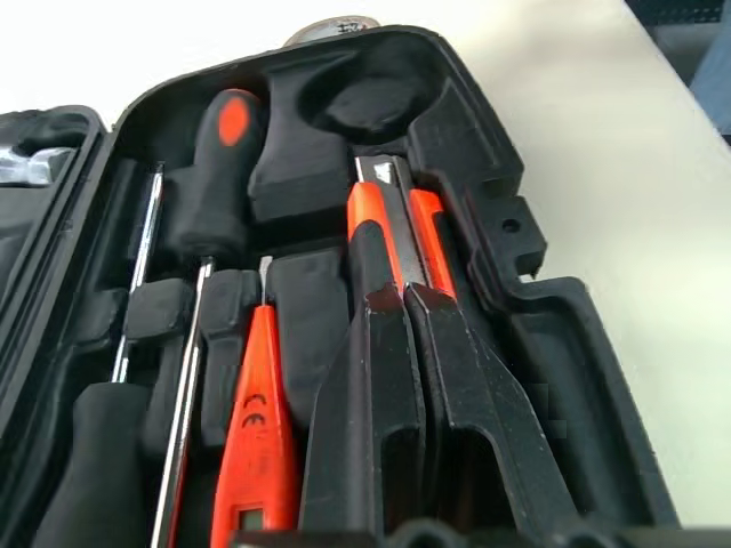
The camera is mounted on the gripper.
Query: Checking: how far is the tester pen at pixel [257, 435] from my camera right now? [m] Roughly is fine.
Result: 0.10 m
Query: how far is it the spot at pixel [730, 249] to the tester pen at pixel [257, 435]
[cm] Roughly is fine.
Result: 14 cm
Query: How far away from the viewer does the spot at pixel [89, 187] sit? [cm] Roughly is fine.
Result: 16 cm
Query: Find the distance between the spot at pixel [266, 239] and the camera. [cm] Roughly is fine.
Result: 15 cm
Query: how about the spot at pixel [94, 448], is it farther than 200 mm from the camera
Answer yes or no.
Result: no
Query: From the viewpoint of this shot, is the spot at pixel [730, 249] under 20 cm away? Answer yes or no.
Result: yes
